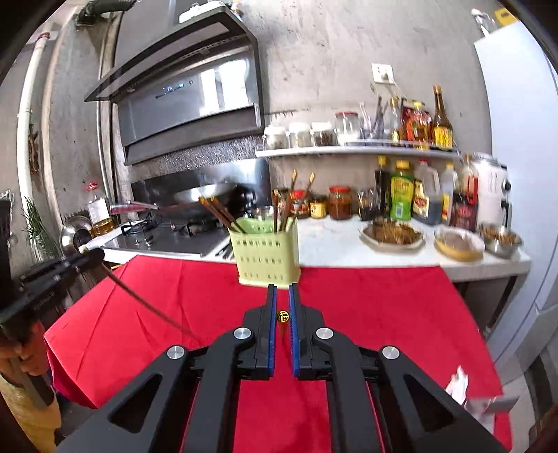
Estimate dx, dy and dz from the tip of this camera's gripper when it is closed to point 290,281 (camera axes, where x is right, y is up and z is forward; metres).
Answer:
(0.018, -0.059, 0.336)

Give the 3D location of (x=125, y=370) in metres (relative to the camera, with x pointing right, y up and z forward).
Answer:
(-0.277, -0.236, 0.248)

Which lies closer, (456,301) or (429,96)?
(456,301)

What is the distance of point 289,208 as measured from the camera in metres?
0.39

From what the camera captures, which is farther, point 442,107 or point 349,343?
point 442,107

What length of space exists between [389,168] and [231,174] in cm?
69.5

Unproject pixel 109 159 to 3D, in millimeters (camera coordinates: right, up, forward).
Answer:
(-1183, 543, 1046)

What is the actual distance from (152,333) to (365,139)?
0.85 m

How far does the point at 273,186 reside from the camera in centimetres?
93.3

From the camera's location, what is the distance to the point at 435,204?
670 millimetres

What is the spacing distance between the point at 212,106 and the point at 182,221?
0.52 metres

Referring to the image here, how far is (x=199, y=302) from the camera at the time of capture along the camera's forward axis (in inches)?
17.24

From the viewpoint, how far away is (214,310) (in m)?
0.41

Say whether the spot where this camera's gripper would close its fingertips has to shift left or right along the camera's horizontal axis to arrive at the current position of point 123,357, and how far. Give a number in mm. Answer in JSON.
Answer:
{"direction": "left", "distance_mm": 300}

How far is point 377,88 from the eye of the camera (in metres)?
0.65

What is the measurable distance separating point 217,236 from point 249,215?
0.19m

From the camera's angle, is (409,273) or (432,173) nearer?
(409,273)

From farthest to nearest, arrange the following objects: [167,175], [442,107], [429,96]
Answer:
[167,175]
[429,96]
[442,107]

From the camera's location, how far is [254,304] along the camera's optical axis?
424mm

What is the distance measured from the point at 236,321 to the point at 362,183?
2.402ft

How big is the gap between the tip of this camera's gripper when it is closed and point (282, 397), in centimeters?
20.6

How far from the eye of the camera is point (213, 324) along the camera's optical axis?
0.37 metres

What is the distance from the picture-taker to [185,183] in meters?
1.02

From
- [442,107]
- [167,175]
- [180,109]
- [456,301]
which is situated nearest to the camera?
[456,301]

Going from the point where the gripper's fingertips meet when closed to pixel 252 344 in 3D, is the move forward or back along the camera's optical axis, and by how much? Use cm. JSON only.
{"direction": "back", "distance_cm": 5.3}

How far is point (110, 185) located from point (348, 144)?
1509 mm

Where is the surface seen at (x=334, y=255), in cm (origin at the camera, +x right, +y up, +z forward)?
(14.8, -4.8, 58.7)
